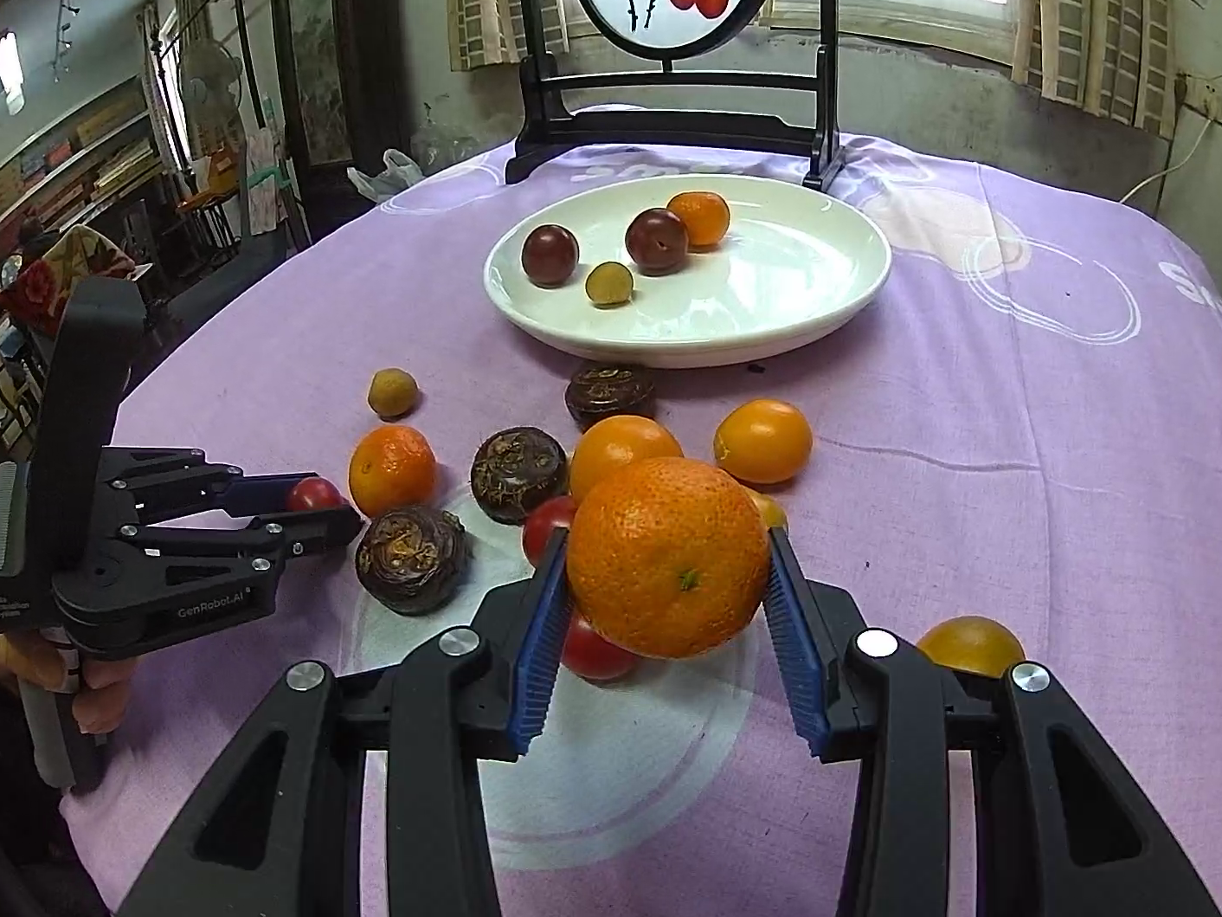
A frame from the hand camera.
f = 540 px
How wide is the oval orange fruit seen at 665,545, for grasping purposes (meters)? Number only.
0.040
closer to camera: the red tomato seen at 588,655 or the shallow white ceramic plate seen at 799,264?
red tomato
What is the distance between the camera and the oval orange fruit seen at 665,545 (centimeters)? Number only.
9.6
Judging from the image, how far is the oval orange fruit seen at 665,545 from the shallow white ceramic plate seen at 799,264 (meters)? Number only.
0.286
